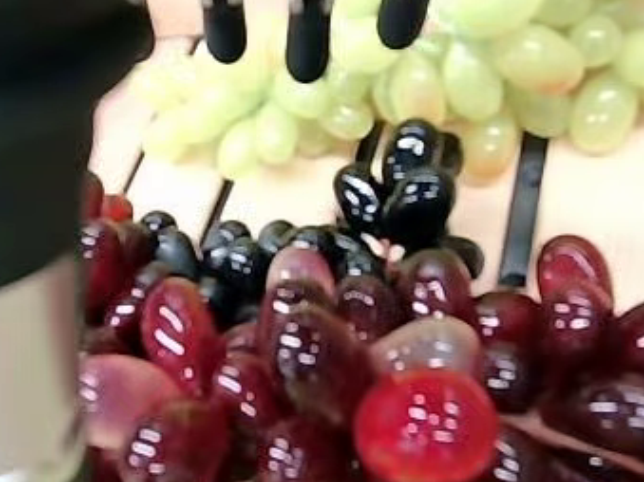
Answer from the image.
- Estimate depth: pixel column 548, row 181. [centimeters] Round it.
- 26 centimeters.
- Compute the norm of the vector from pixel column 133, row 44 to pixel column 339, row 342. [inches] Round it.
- 4 inches.
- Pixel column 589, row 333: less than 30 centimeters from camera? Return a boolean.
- True
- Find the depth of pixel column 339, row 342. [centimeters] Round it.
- 14 centimeters.
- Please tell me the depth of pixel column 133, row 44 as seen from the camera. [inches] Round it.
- 2 inches.
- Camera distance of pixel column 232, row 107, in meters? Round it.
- 0.28 meters.
